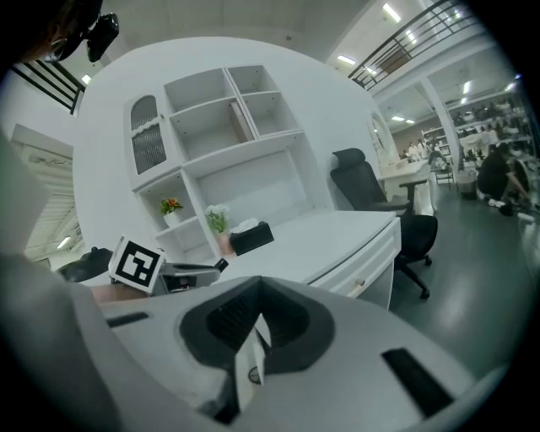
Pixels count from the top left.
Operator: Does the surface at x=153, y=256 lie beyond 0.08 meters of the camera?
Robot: yes
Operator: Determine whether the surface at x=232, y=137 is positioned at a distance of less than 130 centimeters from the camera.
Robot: yes
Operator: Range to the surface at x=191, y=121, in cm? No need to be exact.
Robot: 58 centimeters
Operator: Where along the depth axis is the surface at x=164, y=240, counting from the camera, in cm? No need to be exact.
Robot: 57 centimeters
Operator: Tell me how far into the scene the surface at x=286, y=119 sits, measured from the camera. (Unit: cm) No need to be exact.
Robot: 70 centimeters
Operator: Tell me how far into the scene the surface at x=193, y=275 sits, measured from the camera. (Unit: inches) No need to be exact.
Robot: 8 inches
